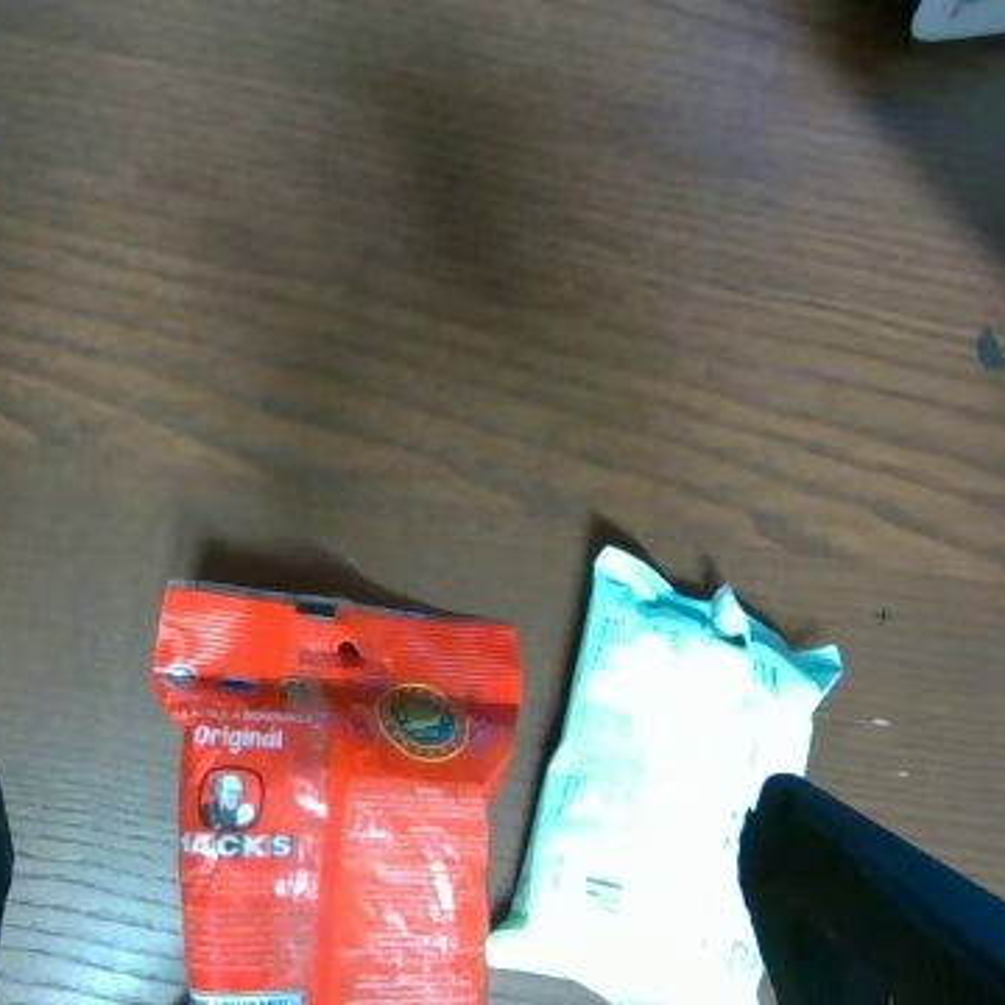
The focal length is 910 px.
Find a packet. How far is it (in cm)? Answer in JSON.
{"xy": [341, 702], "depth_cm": 26.1}
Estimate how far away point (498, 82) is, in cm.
32.6
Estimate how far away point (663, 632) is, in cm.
28.2
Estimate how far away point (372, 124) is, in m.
0.32
